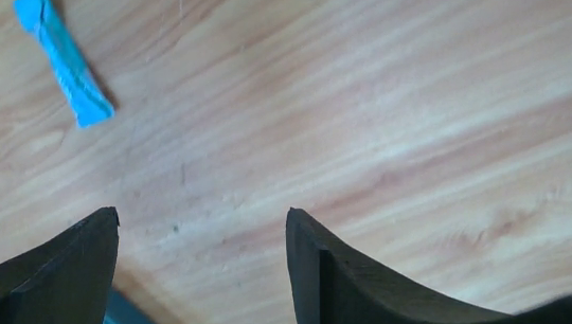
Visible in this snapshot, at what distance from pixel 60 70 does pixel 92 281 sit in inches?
5.69

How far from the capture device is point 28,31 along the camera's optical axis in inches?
8.31

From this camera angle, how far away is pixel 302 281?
0.122 metres

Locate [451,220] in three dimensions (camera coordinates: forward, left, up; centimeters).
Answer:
(26.4, -8.9, -3.2)

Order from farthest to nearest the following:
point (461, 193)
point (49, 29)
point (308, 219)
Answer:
point (461, 193)
point (49, 29)
point (308, 219)

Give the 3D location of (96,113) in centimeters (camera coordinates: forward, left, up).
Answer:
(22.9, 10.0, 2.6)

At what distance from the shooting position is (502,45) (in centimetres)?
22.5

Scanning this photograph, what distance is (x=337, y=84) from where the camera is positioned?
23.1 centimetres

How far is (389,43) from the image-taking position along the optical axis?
223 millimetres

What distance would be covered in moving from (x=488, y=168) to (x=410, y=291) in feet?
0.609

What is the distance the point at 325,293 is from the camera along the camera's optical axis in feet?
0.315

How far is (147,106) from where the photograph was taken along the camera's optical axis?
0.765 feet

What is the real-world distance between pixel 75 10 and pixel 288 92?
114mm

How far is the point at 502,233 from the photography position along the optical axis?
268mm

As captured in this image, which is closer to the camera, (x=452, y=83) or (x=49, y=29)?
(x=49, y=29)

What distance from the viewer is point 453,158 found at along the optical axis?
0.815ft

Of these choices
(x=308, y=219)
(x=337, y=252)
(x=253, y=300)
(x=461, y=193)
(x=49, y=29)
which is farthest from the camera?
(x=253, y=300)

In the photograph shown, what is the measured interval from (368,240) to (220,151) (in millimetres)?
98

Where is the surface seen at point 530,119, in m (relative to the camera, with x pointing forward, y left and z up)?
(0.240, -0.117, 0.021)

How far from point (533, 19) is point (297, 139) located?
0.119 metres

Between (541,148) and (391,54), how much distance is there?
0.300ft

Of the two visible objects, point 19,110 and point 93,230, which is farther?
point 19,110

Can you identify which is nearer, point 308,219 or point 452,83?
point 308,219
